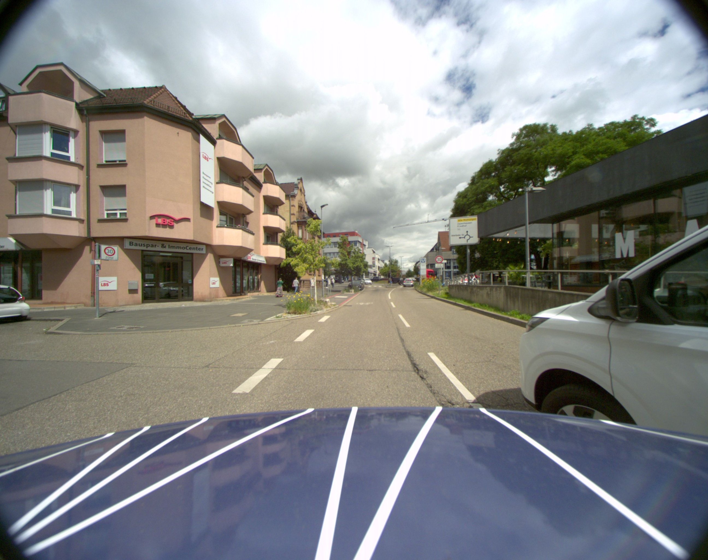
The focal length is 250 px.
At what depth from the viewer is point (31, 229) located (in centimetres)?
1165

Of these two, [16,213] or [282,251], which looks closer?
[16,213]

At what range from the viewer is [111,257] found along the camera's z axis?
1030 centimetres

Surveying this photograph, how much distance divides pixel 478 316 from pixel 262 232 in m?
19.1

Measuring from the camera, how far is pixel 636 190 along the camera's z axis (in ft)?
24.3

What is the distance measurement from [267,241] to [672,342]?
25286 millimetres

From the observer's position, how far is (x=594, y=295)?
9192mm

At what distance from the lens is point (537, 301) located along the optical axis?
7.73 metres

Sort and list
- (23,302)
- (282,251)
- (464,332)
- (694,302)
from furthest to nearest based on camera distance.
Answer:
(282,251)
(23,302)
(464,332)
(694,302)

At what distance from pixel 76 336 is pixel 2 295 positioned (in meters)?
5.61

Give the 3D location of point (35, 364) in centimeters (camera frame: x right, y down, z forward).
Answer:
(-694, 177, 540)

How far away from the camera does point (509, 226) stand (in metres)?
12.4

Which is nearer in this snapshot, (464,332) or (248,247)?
(464,332)

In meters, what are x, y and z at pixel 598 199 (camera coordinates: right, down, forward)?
(8.27, -2.82, 8.45)

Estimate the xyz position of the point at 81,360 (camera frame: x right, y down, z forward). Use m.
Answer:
(-6.14, 1.74, 5.57)

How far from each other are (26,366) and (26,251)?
1267cm

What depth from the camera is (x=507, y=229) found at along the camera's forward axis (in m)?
12.6

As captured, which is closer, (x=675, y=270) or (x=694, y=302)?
(x=694, y=302)

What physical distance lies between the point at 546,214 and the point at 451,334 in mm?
7584

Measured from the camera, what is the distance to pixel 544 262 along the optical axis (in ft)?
95.9

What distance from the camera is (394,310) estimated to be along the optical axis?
13.1 m

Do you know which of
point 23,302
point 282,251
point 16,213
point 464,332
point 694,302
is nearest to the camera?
point 694,302

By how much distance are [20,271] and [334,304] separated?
56.9 feet
